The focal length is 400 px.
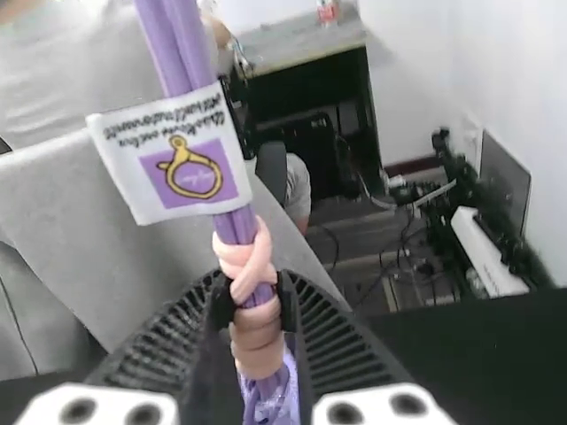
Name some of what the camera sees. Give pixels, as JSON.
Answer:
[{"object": "pouch", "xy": [190, 53]}]

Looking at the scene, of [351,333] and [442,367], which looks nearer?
[351,333]

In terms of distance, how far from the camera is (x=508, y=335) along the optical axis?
35.5cm

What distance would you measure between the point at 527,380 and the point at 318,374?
32.3 centimetres

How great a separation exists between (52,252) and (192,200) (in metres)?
0.431

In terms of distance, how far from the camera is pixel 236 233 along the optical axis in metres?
0.112

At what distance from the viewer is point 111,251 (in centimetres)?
47.0

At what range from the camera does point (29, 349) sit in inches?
21.39

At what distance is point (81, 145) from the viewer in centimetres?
40.1

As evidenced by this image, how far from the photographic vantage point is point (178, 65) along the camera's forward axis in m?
0.088

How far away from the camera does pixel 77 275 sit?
47.9cm

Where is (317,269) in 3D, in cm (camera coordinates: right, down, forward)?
(4.9, 7.8, 50.6)

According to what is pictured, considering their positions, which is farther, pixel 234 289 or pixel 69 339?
pixel 69 339

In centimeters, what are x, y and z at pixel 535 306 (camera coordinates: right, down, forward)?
(23.2, 9.0, 36.4)

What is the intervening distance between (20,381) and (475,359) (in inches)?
21.27

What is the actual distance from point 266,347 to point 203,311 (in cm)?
3.4

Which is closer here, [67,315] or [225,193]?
[225,193]

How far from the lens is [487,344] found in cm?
35.4
